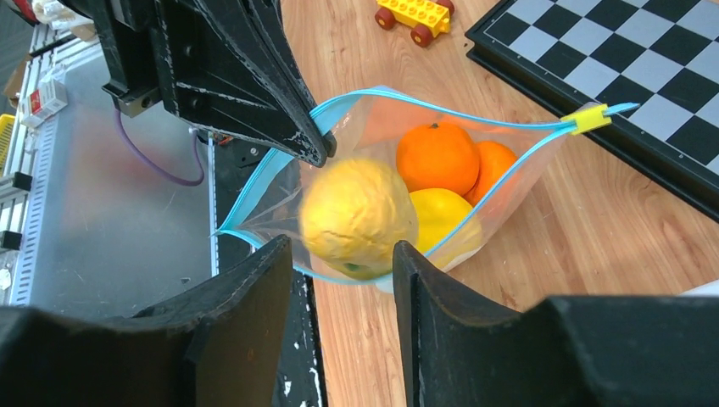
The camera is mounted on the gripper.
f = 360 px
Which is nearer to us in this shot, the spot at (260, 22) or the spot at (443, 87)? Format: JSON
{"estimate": "spot at (260, 22)"}
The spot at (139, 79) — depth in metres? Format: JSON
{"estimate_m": 0.175}
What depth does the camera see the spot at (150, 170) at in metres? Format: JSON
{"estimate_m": 0.564}
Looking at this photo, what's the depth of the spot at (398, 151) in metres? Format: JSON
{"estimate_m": 0.331}
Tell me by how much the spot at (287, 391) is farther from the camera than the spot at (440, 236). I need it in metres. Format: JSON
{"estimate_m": 0.127}
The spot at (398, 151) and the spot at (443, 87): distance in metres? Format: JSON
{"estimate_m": 0.168}
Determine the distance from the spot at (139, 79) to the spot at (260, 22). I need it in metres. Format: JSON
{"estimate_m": 0.067}
